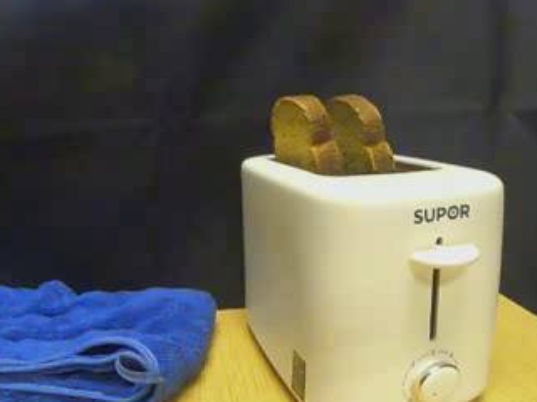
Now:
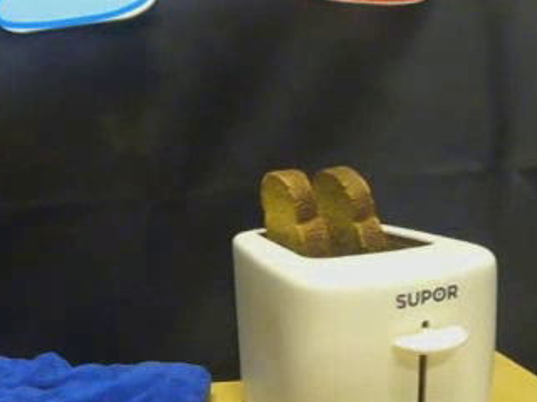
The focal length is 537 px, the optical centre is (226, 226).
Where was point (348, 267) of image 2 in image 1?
[364, 184]
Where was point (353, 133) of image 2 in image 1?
[356, 70]
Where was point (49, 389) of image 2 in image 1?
[57, 316]
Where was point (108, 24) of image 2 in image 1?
out of view
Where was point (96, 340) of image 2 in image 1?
[97, 273]
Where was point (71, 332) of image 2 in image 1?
[69, 267]
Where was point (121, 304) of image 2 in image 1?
[126, 233]
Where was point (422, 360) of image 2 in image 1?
[435, 276]
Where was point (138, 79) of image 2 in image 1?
[148, 12]
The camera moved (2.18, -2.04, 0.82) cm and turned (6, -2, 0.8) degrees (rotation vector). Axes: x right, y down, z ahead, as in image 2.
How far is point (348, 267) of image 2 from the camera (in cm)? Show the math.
Match in image 1: (364, 184)
Lens distortion: too large to triangulate
Estimated depth ≈ 26.6 cm
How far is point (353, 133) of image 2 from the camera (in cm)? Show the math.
Match in image 1: (356, 70)
Lens distortion: too large to triangulate
Estimated depth ≈ 50.0 cm
